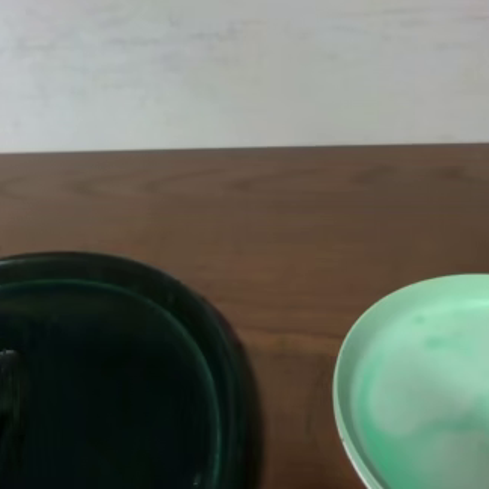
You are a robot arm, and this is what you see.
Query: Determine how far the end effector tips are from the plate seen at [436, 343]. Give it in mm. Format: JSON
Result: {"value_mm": 236}
